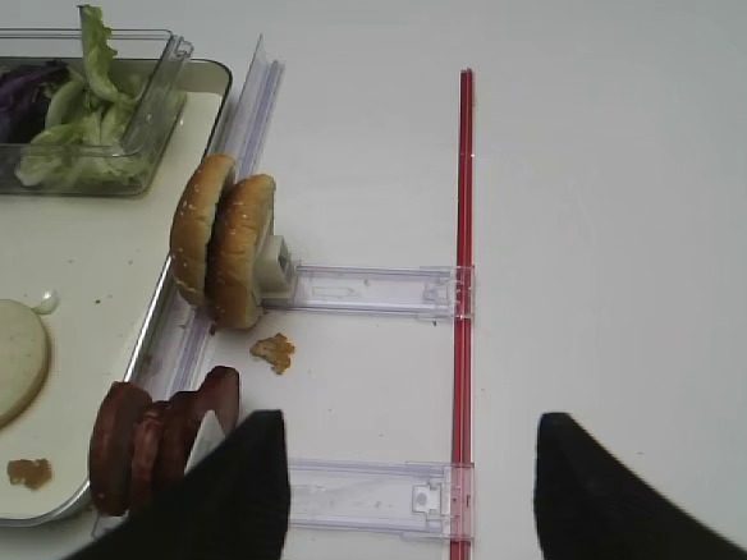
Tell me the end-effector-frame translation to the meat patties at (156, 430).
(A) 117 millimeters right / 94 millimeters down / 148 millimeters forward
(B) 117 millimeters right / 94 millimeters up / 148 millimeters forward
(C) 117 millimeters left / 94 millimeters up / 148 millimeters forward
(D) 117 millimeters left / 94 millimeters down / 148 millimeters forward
D
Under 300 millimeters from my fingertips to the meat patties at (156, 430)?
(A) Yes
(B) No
A
